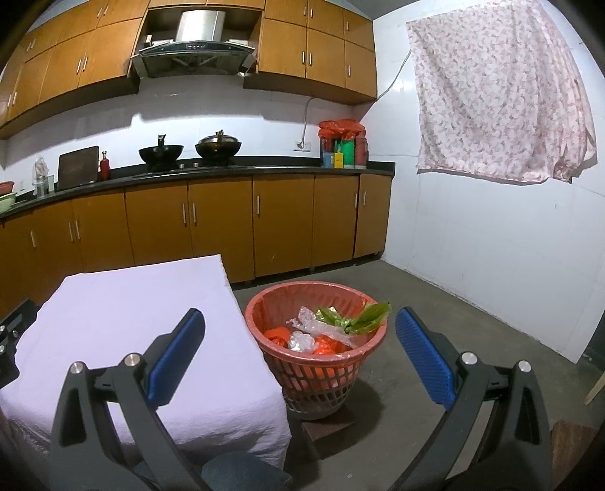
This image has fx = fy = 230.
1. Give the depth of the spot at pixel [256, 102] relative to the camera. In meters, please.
about 1.648 m
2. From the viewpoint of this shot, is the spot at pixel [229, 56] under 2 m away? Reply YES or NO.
YES
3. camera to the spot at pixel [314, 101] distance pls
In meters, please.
about 1.853 m
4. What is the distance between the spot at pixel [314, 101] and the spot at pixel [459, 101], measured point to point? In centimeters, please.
about 128.8 cm
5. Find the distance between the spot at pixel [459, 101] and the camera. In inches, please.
about 41.6 in
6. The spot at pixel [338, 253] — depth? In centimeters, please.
about 175.1 cm
